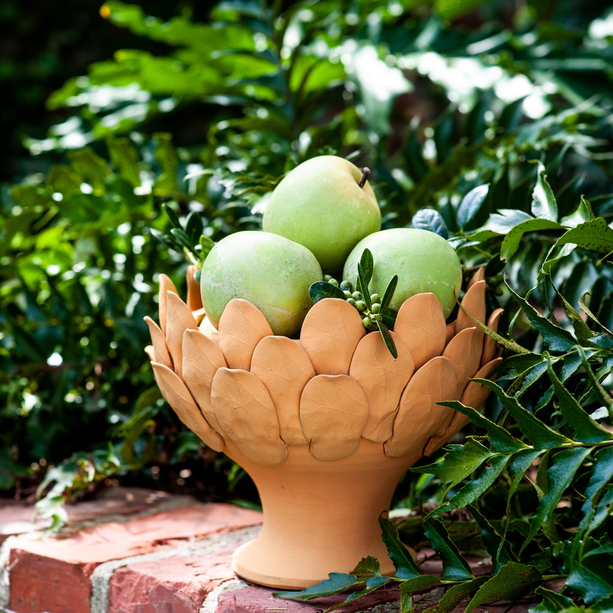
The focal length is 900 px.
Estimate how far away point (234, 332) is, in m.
0.61
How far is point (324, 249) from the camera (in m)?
0.68
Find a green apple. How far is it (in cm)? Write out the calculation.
Position in the image: (260, 278)
Endpoints: (202, 266), (307, 288)
Apparent size = √((307 - 202)² + (288 - 266)²) = 107 px
Actual size ≈ 7.5 cm
Distance = focal length · actual size / apparent size = 900 · 7.5 / 107 = 63.1 cm
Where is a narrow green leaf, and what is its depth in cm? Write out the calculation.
Position in the image: (556, 486)
Endpoints: (520, 553), (576, 447)
Apparent size = √((576 - 520)² + (553 - 447)²) = 120 px
Actual size ≈ 7.1 cm
Distance = focal length · actual size / apparent size = 900 · 7.1 / 120 = 53.2 cm
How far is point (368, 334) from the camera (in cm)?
59.8
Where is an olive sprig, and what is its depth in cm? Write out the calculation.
Position in the image: (362, 299)
Endpoints: (326, 275), (397, 352)
Apparent size = √((397 - 326)² + (352 - 275)²) = 105 px
Actual size ≈ 7.1 cm
Distance = focal length · actual size / apparent size = 900 · 7.1 / 105 = 60.9 cm
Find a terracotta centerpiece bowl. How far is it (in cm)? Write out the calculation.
Position in the image: (319, 414)
Endpoints: (192, 429), (486, 395)
Apparent size = √((486 - 192)² + (429 - 395)²) = 296 px
Actual size ≈ 20.6 cm
Distance = focal length · actual size / apparent size = 900 · 20.6 / 296 = 62.6 cm
